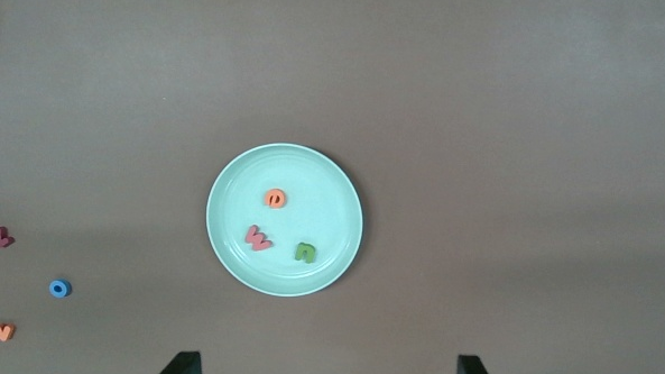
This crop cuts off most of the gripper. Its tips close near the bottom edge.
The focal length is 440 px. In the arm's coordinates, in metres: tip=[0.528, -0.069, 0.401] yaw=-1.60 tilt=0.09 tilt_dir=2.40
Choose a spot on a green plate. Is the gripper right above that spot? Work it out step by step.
Green plate: at (230, 233)
Spot straight below the gripper: (367, 196)
Offset right in the picture ≈ -0.179 m
Offset up in the picture ≈ -0.047 m
Picture right, in the arm's axes = (cos(yaw), sin(yaw)) = (cos(-1.60), sin(-1.60)) = (-0.029, -1.000)
Picture up, in the arm's axes = (-sin(yaw), cos(yaw)) = (1.000, -0.029)
Move = offset right × picture right + offset up × picture up = -0.179 × (-0.029, -1.000) + (-0.047) × (1.000, -0.029) = (-0.042, 0.180) m
New position = tip + move = (0.528, -0.069) + (-0.042, 0.180) = (0.486, 0.111) m
Distance to move = √((-0.042)² + 0.180²) = 0.185 m
Lined up (within 0.02 m)? 0.185 ≥ 0.02, so no
